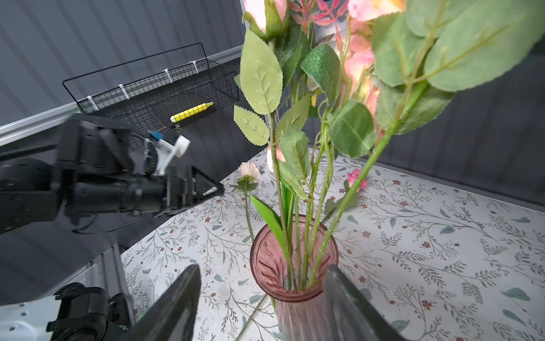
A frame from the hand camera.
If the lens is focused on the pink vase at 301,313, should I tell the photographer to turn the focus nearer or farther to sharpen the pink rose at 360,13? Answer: Nearer.
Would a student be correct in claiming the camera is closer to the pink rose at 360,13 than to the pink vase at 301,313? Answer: Yes.
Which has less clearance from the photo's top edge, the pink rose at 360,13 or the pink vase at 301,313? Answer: The pink rose.
